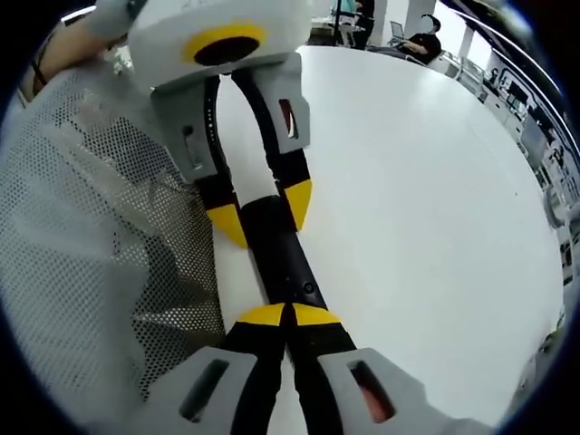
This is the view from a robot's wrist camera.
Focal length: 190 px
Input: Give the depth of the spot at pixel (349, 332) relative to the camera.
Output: Close to 12.9 centimetres.
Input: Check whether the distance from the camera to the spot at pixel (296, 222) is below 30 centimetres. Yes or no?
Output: yes
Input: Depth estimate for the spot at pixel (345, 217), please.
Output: I'd say 17.5 centimetres.
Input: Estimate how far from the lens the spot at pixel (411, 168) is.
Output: I'd say 20.2 centimetres.
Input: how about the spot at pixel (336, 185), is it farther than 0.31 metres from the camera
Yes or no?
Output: no
